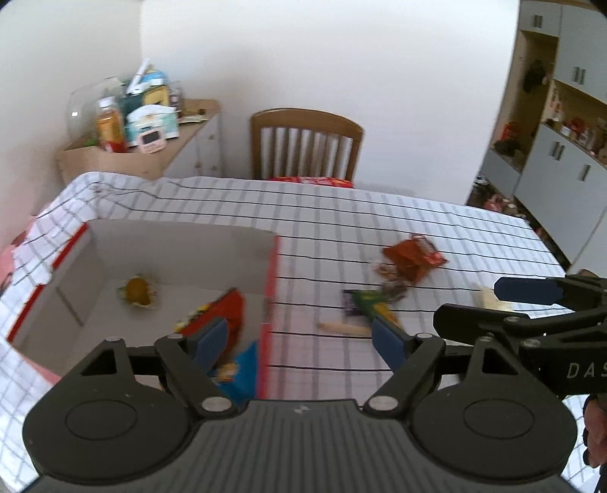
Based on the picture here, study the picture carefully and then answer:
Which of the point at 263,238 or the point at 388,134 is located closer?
the point at 263,238

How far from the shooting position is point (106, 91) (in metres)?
0.559

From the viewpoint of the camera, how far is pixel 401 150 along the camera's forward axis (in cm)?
117.1

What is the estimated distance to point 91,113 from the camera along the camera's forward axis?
0.522 meters

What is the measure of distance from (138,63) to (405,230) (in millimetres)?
1163

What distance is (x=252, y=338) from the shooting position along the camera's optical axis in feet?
1.094

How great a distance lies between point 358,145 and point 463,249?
26.23 inches

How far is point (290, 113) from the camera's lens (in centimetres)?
102.4

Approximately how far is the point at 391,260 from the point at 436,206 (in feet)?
0.937

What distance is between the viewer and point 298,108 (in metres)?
1.025

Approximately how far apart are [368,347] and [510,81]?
320.9cm

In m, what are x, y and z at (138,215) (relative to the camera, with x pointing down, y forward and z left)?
(-0.075, 0.501, 0.323)

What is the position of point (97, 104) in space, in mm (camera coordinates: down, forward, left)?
(-362, 492, 494)

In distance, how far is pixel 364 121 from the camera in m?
1.089

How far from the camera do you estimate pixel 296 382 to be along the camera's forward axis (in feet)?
0.978

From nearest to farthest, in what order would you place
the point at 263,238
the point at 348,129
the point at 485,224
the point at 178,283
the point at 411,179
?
the point at 263,238, the point at 178,283, the point at 485,224, the point at 348,129, the point at 411,179

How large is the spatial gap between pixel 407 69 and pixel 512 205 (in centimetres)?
198.6

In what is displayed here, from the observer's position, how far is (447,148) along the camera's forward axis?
3.770ft

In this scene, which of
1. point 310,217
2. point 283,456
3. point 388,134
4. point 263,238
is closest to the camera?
point 283,456

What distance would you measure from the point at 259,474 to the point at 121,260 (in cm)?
40.4

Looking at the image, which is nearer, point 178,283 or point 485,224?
point 178,283

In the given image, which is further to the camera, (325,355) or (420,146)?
(420,146)

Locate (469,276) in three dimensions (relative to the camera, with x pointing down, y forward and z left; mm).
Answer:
(44, 449, -307)
